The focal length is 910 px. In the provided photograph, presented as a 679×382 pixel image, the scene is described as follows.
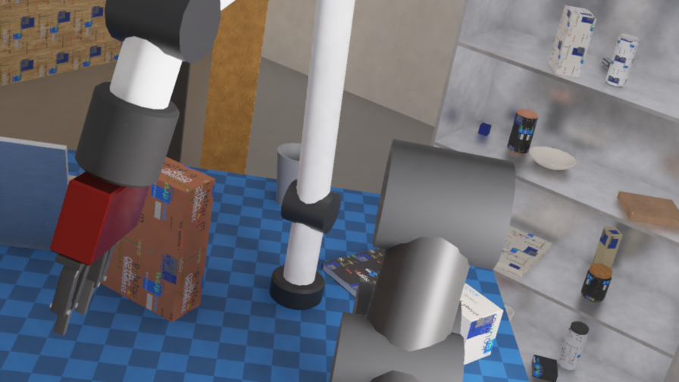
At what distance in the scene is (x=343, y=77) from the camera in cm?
118.2

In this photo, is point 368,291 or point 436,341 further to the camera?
point 368,291

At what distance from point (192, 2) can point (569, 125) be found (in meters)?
2.237

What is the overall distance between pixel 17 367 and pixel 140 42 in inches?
23.51

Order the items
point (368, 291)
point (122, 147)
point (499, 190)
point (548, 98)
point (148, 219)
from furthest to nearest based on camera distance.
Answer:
point (548, 98), point (148, 219), point (368, 291), point (499, 190), point (122, 147)

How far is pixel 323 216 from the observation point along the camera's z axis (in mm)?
1265

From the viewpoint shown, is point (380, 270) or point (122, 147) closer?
point (122, 147)

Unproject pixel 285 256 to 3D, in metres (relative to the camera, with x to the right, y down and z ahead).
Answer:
(-0.088, 0.106, 1.468)

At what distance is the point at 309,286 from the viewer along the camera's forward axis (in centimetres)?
133.6

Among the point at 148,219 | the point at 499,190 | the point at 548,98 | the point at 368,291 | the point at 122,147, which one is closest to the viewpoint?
the point at 122,147

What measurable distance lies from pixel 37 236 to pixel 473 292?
645 millimetres

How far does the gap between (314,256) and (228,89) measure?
5.019ft

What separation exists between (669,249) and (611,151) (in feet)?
1.102

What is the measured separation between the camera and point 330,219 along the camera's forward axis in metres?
1.295

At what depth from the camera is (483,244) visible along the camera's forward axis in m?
0.833

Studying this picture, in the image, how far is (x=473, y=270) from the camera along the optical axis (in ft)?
5.027

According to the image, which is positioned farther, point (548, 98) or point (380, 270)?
point (548, 98)

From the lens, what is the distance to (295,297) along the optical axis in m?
1.323

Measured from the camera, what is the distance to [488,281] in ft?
4.943

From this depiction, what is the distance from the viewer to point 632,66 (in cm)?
260.1

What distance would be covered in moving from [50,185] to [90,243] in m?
0.596

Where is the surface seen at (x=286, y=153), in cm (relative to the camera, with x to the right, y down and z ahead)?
(-9.4, -6.7, 162.5)

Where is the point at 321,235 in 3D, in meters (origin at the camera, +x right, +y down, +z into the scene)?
(-0.026, 0.064, 1.314)
